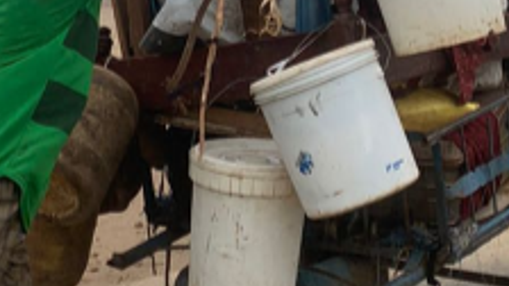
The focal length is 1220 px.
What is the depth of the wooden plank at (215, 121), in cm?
382.4
